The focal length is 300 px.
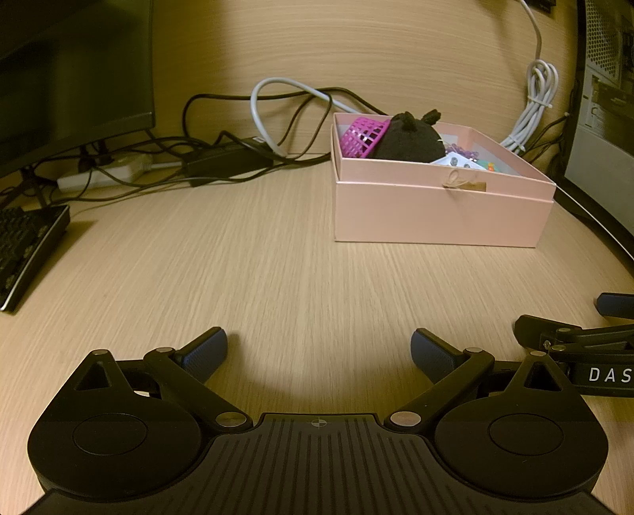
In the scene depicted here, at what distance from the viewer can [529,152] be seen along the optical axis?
34.2 centimetres

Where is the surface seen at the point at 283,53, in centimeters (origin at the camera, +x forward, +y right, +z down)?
(31.6, -4.2, -26.8)

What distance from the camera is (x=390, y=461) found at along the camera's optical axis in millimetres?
48

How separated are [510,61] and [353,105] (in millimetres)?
255

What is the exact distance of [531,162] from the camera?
0.349m

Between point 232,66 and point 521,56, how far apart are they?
41.6 centimetres

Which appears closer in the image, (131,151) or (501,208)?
(501,208)

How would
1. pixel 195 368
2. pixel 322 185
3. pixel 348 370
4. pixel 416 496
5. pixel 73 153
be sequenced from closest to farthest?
pixel 416 496 < pixel 195 368 < pixel 348 370 < pixel 322 185 < pixel 73 153

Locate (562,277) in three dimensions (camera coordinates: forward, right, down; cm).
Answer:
(18.9, 21.0, 1.5)

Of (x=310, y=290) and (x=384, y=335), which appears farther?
(x=310, y=290)

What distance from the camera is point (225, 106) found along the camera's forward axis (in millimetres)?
360

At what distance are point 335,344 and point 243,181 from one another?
24.4 centimetres

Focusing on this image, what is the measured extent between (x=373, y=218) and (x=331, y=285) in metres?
0.060

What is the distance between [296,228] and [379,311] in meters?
0.108

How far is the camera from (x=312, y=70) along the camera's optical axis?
13.02 inches

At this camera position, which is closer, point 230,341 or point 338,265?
point 230,341

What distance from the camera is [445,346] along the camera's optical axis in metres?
0.106

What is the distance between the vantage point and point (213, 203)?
11.49 inches

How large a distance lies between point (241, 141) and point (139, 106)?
0.454 ft

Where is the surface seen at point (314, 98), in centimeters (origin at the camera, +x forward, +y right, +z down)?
(35.3, -0.3, -21.4)

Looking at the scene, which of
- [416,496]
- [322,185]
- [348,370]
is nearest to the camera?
[416,496]

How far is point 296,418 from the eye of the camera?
63 mm

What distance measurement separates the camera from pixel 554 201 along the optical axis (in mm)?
317
